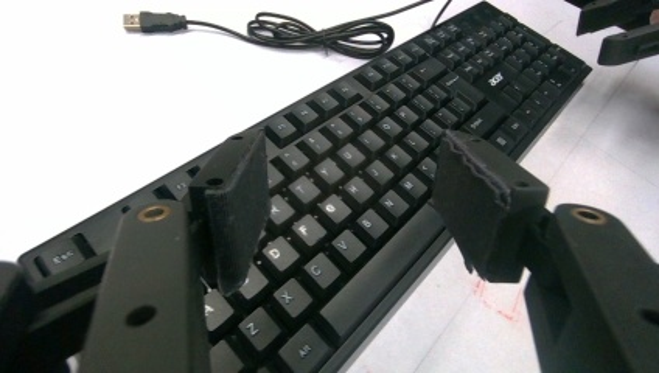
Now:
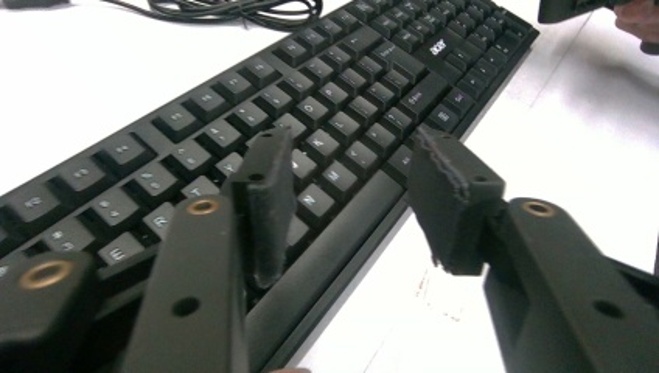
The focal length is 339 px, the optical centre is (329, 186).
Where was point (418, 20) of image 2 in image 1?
[479, 55]
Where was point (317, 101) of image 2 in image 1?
[393, 122]
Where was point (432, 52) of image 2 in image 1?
[491, 83]
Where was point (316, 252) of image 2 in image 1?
[394, 247]
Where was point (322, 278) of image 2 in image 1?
[399, 268]
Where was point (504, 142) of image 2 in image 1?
[555, 168]
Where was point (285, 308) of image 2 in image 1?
[370, 289]
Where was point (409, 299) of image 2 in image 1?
[468, 296]
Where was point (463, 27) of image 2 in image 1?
[520, 61]
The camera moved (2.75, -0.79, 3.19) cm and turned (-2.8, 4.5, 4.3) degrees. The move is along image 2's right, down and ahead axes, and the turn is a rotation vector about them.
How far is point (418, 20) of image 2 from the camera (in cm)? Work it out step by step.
Match in image 1: (479, 55)
Lens distortion: small
Corrected for the turn = (479, 55) rotated by (2.8, -4.5, -4.3) degrees = (440, 30)
Parallax in x = 440 − 418 = 22 px
Pixels from centre = 440 − 329 = 111 px
Depth = (focal length × move right − pixels from centre × move ahead) / parallax = (339 × 2.75 − 111 × 3.19) / 22 = (932.25 − 354.09) / 22 = 578.16 / 22 = 26.3 cm
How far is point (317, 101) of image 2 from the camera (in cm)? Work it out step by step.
Match in image 1: (393, 122)
Lens distortion: small
Corrected for the turn = (393, 122) rotated by (2.8, -4.5, -4.3) degrees = (361, 102)
Parallax in x = 361 − 317 = 44 px
Pixels from centre = 361 − 329 = 32 px
Depth = (focal length × move right − pixels from centre × move ahead) / parallax = (339 × 2.75 − 32 × 3.19) / 44 = (932.25 − 102.08) / 44 = 830.17 / 44 = 18.9 cm
